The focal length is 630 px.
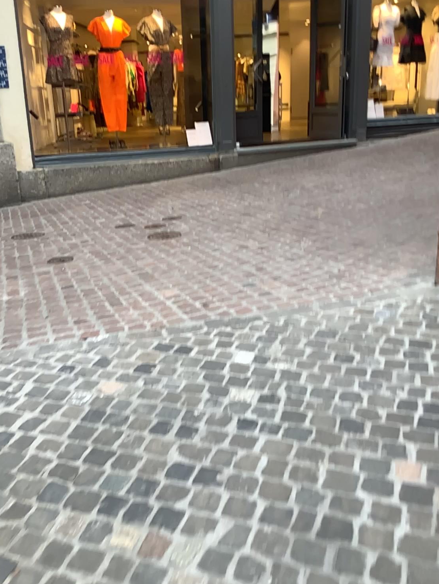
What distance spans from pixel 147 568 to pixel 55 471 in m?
0.56

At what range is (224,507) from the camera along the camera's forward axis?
191cm

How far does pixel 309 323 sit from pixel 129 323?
921mm

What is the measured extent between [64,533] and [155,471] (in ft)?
1.16

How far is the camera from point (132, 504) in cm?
196

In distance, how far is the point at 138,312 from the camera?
338cm

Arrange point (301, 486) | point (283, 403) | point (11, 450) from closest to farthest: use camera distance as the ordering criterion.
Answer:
point (301, 486) → point (11, 450) → point (283, 403)

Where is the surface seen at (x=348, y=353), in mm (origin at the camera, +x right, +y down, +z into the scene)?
(568, 271, 2758)

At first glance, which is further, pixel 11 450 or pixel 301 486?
pixel 11 450

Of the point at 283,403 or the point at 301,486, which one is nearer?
the point at 301,486

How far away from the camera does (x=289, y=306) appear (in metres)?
3.31

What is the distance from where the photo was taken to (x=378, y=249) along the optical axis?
415cm

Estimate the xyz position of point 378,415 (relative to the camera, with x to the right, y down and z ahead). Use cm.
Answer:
(58, 45, 231)

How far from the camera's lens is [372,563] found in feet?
5.51

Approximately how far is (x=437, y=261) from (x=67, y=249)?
2.75 meters

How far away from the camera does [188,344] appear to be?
2938 millimetres

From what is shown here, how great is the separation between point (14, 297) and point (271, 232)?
6.49ft

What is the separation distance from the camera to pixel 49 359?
2.88 m

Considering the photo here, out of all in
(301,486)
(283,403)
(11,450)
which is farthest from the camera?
(283,403)

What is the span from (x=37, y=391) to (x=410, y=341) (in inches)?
64.6

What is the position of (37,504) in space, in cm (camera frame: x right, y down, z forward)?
(-58, 67, 198)

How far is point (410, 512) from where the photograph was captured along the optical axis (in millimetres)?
1833
